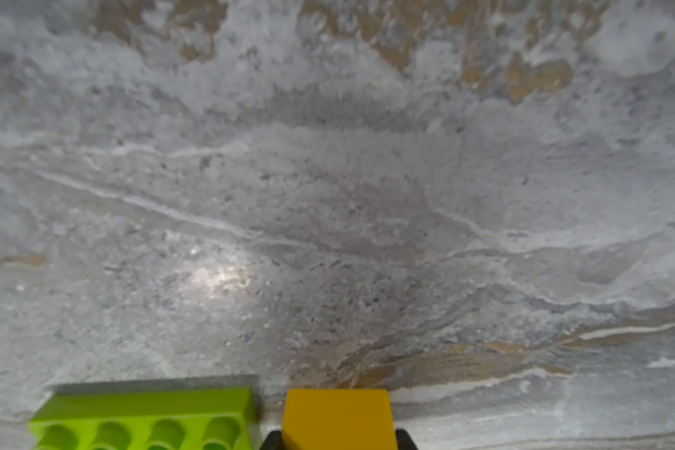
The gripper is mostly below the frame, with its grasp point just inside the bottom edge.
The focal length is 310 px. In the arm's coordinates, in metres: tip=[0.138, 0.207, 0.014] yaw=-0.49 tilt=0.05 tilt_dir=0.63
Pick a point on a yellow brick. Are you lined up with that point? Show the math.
Yellow brick: pixel (338, 419)
Going straight down, the gripper lands at: (343, 449)
Offset right in the image ≈ -0.001 m
Offset up in the image ≈ 0.013 m
Image right, in the arm's axes = (cos(yaw), sin(yaw)) = (cos(-0.49), sin(-0.49)) = (0.882, -0.471)
Image up, in the arm's axes = (-sin(yaw), cos(yaw)) = (0.471, 0.882)
Move = offset right × image right + offset up × image up = -0.001 × (0.882, -0.471) + 0.013 × (0.471, 0.882) = (0.005, 0.012) m
Goal = tip + move = (0.138, 0.207) + (0.005, 0.012) = (0.143, 0.219) m
Length of the move = √(0.005² + 0.012²) = 0.013 m
Lined up (within 0.02 m)? 0.013 < 0.02, so yes
